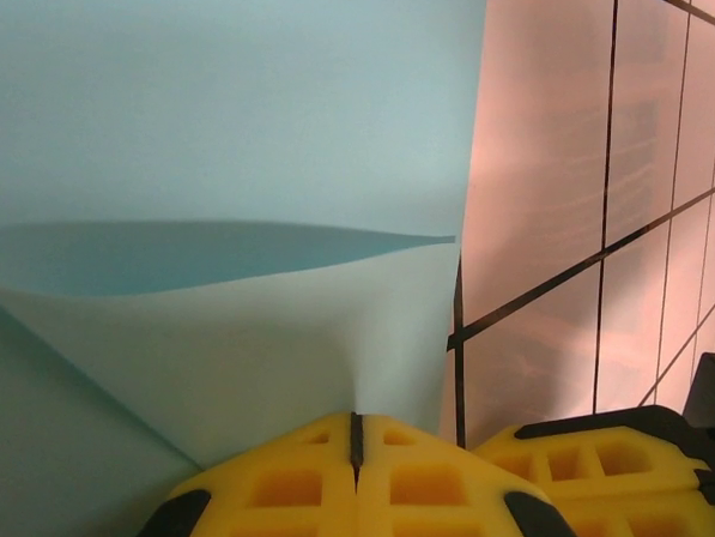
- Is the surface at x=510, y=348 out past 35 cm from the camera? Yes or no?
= no
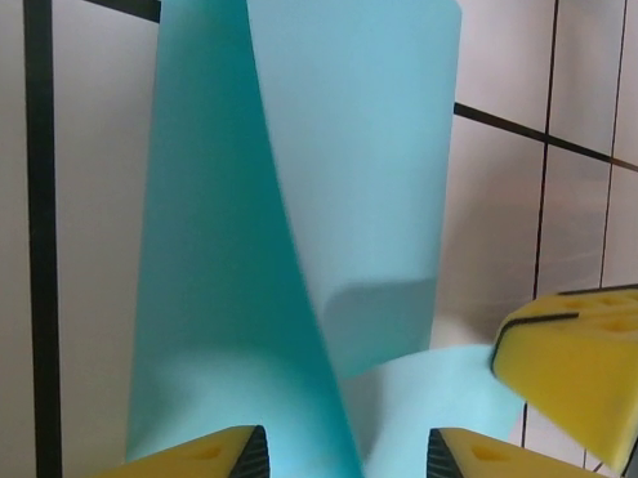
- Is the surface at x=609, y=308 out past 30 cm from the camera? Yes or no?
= no
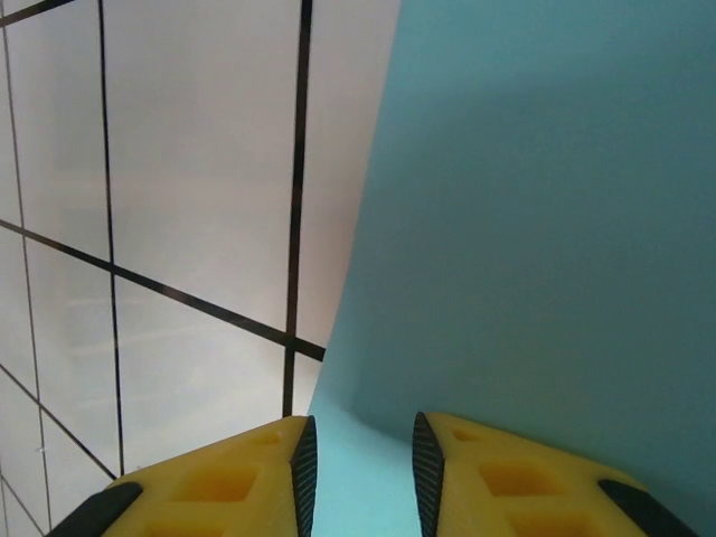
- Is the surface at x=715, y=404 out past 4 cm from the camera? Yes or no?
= yes
